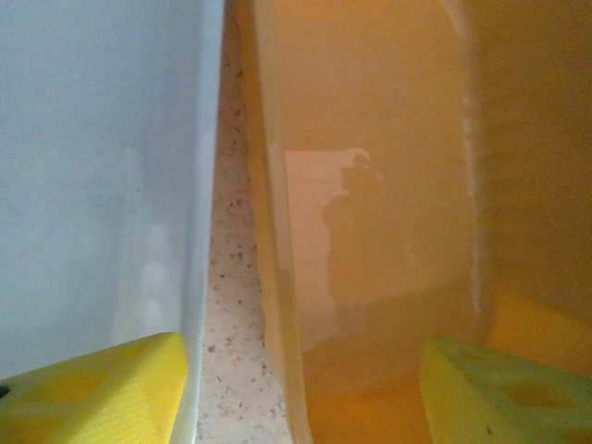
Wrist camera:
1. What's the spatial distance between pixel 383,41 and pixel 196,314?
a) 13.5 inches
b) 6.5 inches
b)
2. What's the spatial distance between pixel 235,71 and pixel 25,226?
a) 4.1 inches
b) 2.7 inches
a)
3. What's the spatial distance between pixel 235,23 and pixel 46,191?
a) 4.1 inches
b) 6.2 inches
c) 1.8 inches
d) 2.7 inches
a)
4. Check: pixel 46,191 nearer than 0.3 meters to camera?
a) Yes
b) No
a)
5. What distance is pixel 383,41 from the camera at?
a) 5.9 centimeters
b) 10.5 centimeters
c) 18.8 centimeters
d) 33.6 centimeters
c)
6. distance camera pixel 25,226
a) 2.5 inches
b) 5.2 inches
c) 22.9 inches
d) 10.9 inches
b)
